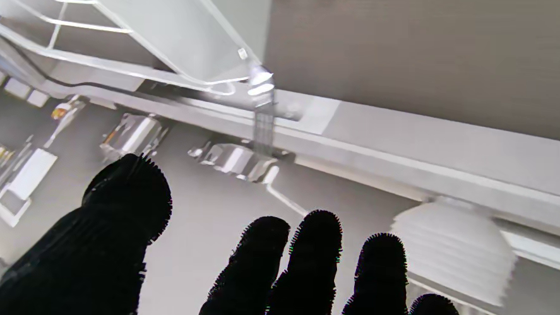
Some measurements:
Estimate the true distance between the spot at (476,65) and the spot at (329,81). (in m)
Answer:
Roughly 0.171m in a straight line.
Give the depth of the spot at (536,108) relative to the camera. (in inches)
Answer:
12.3in from the camera.
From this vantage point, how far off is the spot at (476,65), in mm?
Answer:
It's 292mm away.
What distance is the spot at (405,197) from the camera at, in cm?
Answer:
About 36.9cm from the camera.
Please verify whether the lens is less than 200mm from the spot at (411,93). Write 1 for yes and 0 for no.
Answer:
0
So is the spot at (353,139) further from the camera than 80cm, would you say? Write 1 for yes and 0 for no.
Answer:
0
